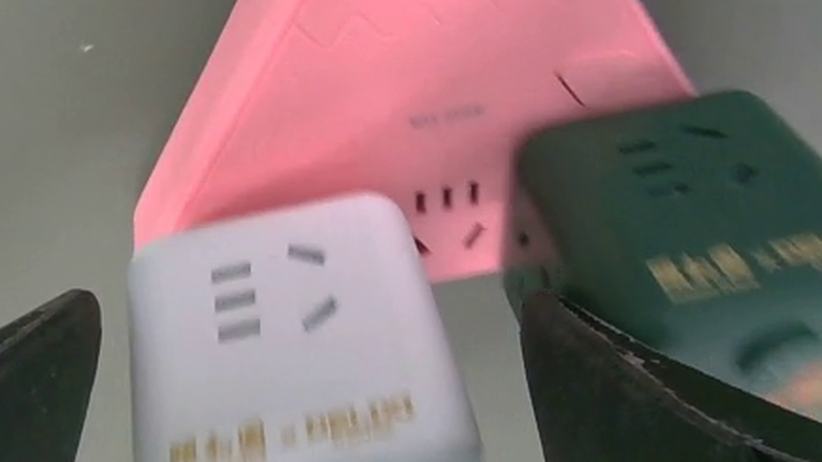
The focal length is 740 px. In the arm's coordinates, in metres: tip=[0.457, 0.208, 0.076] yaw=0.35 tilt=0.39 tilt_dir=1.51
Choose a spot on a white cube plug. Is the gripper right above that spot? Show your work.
White cube plug: at (300, 396)
Going straight down, the gripper lands at: (309, 304)
Gap right in the image: about -0.006 m
Gap up in the image: about 0.006 m, ignoring height (the point only appears below the landing spot because of the viewpoint)
Image right, in the arm's axes = (cos(yaw), sin(yaw)) = (cos(0.35), sin(0.35)) = (0.939, 0.343)
Image up, in the arm's axes = (-sin(yaw), cos(yaw)) = (-0.343, 0.939)
Move = gap right * image right + gap up * image up = -0.006 * (0.939, 0.343) + 0.006 * (-0.343, 0.939) = (-0.008, 0.004) m
New position = tip + move = (0.457, 0.208) + (-0.008, 0.004) = (0.449, 0.212) m
Length of the move = sqrt((-0.008)^2 + 0.004^2) = 0.009 m
Lined up (within 0.02 m)? 0.009 < 0.02, so yes
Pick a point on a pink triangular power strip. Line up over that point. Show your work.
Pink triangular power strip: at (423, 29)
Going straight down, the gripper lands at: (309, 304)
Gap right in the image: about 0.023 m
Gap up in the image: about 0.051 m
Image right, in the arm's axes = (cos(yaw), sin(yaw)) = (cos(0.35), sin(0.35)) = (0.939, 0.343)
Image up, in the arm's axes = (-sin(yaw), cos(yaw)) = (-0.343, 0.939)
Move = gap right * image right + gap up * image up = 0.023 * (0.939, 0.343) + 0.051 * (-0.343, 0.939) = (0.004, 0.056) m
New position = tip + move = (0.457, 0.208) + (0.004, 0.056) = (0.461, 0.264) m
Length of the move = sqrt(0.004^2 + 0.056^2) = 0.056 m
Already lined up (within 0.02 m)? 0.056 >= 0.02, so no
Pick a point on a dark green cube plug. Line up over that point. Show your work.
Dark green cube plug: at (724, 236)
Going straight down, the gripper lands at: (309, 304)
Gap right in the image: about 0.070 m
Gap up in the image: about 0.025 m
Image right, in the arm's axes = (cos(yaw), sin(yaw)) = (cos(0.35), sin(0.35)) = (0.939, 0.343)
Image up, in the arm's axes = (-sin(yaw), cos(yaw)) = (-0.343, 0.939)
Move = gap right * image right + gap up * image up = 0.070 * (0.939, 0.343) + 0.025 * (-0.343, 0.939) = (0.057, 0.047) m
New position = tip + move = (0.457, 0.208) + (0.057, 0.047) = (0.514, 0.255) m
Length of the move = sqrt(0.057^2 + 0.047^2) = 0.074 m
Already lined up (within 0.02 m)? 0.074 >= 0.02, so no
